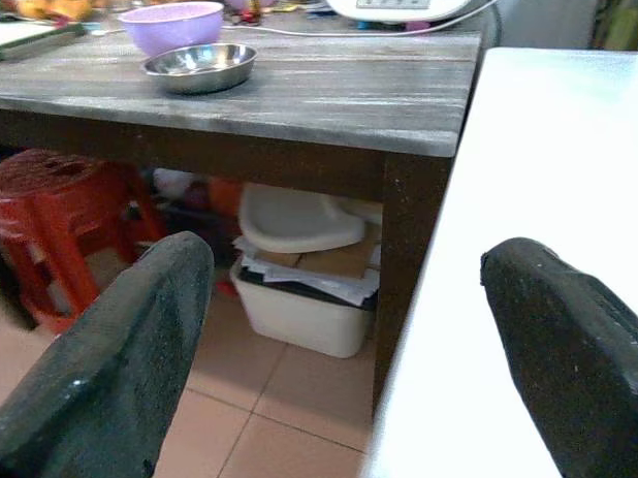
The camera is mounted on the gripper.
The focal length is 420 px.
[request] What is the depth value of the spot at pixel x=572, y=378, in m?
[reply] Approx. 0.070m.
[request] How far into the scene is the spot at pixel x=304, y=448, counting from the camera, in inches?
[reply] Approx. 33.7in.
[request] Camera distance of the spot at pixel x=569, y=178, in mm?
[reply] Approx. 306mm.
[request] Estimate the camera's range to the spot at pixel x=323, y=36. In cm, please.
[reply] Approx. 67.1cm.
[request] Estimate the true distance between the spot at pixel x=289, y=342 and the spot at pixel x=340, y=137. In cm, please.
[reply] Approx. 74.3cm.
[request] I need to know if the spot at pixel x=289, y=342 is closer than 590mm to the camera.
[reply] No.
